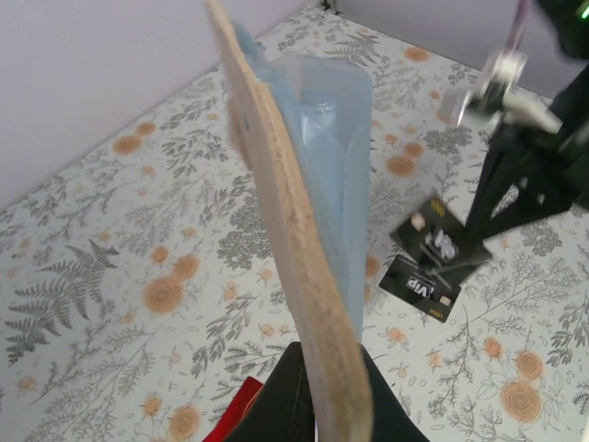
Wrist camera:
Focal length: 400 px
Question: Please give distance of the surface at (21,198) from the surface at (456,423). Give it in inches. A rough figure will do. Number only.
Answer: 24

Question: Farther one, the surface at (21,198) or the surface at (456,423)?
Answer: surface at (21,198)

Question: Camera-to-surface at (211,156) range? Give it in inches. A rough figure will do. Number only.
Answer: 23

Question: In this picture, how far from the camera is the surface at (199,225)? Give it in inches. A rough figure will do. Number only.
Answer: 21

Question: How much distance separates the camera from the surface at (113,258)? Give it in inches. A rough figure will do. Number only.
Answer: 20

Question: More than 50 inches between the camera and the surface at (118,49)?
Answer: No.

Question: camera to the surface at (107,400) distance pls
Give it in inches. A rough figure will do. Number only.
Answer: 16

